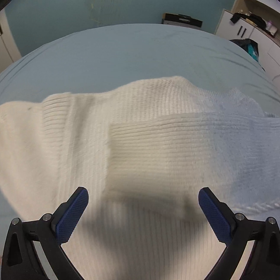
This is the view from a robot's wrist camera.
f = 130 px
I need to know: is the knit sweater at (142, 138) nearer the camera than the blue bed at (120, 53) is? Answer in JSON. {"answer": true}
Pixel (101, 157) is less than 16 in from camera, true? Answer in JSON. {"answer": true}
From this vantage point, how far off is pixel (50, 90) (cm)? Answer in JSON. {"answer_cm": 24.5}
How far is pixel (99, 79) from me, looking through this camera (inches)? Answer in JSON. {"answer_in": 10.1}
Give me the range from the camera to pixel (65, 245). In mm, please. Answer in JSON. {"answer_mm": 116}
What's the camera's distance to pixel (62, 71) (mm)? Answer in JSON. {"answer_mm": 276}
